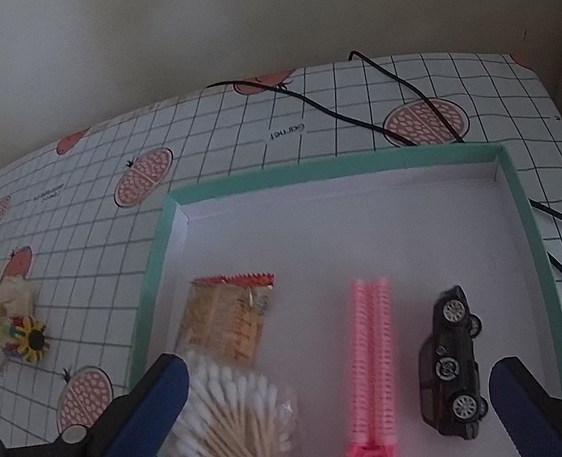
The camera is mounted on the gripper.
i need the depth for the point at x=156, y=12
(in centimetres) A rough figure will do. Around 38 centimetres.
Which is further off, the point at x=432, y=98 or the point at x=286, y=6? It would be the point at x=286, y=6.
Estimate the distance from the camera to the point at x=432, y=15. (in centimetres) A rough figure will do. Roughly 33 centimetres from the viewpoint.
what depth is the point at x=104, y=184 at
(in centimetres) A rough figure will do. It's about 35 centimetres away.
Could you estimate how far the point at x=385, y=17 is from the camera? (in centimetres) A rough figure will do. About 35 centimetres.
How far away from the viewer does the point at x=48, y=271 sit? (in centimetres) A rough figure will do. Roughly 31 centimetres.
